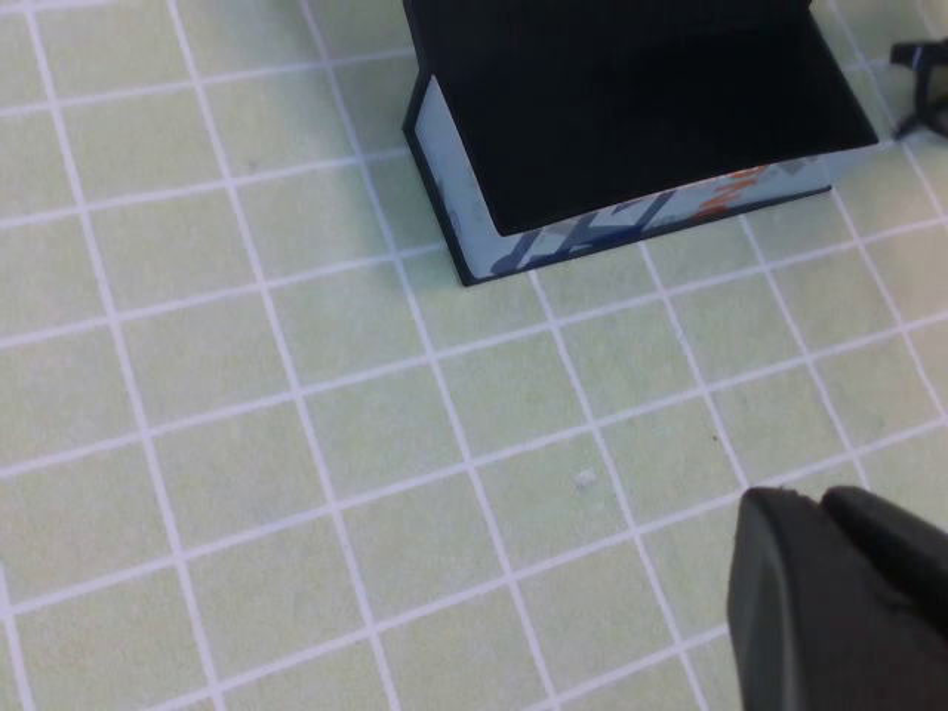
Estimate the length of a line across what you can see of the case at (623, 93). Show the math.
True span ≈ 16.5 cm
Endpoints: (410, 150), (824, 40)
Apparent span = √((824 − 410)² + (150 − 40)²) = 428 px
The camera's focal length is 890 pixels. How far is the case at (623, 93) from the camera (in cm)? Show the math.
Distance = focal length × true span / apparent span = 890 × 16.5 / 428 = 34.3 cm
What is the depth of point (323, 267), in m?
0.32
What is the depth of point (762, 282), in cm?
35.8
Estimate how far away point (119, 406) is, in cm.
28.6
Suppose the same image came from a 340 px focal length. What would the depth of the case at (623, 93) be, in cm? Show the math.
Distance = focal length × true span / apparent span = 340 × 16.5 / 428 = 13.1 cm
